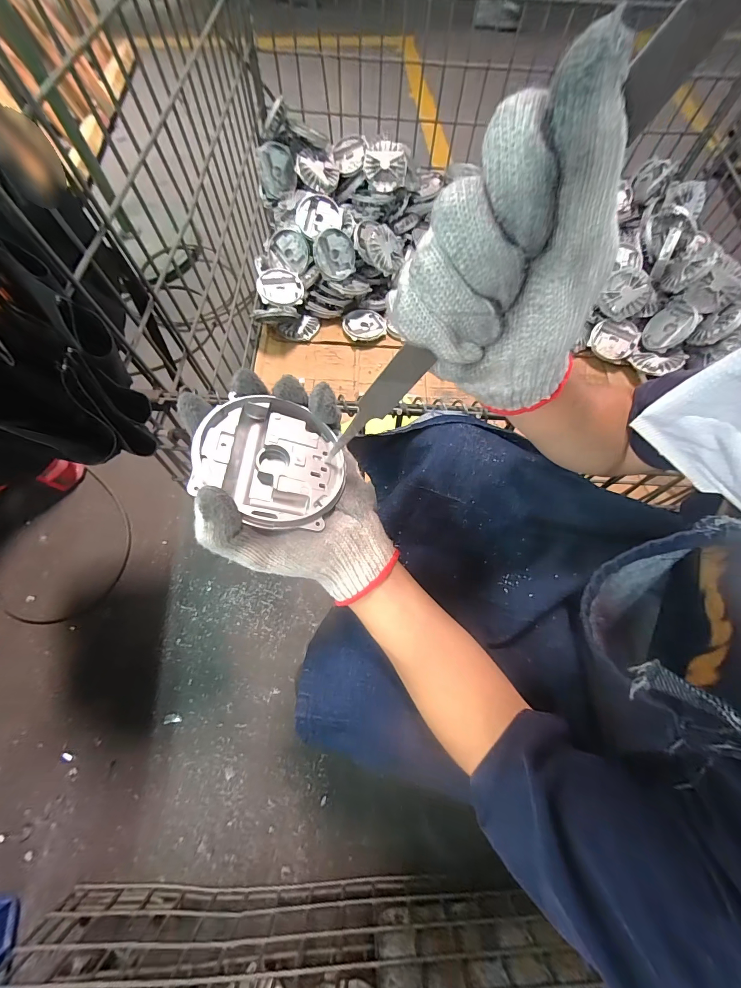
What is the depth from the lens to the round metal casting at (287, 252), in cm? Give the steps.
Edge pixels: (290, 228), (290, 272)
True span parallel to the image plane ≈ 11.5 cm
Span in the image = 272 - 228 = 44 px
Focal length ≈ 360 px
Depth = focal length · true span / span in the image = 360 · 11.5 / 44 = 94.1 cm
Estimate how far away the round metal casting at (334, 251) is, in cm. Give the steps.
Edge pixels: (334, 228), (334, 281)
True span parallel to the image plane ≈ 13.1 cm
Span in the image = 281 - 228 = 53 px
Depth = focal length · true span / span in the image = 360 · 13.1 / 53 = 89.0 cm
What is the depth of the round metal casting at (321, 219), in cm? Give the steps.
Edge pixels: (295, 216), (343, 216)
True span parallel to the image plane ≈ 12.0 cm
Span in the image = 343 - 295 = 48 px
Depth = focal length · true span / span in the image = 360 · 12.0 / 48 = 90.0 cm
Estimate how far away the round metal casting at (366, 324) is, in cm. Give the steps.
Edge pixels: (341, 325), (386, 325)
True span parallel to the image plane ≈ 11.9 cm
Span in the image = 386 - 341 = 45 px
Depth = focal length · true span / span in the image = 360 · 11.9 / 45 = 95.2 cm
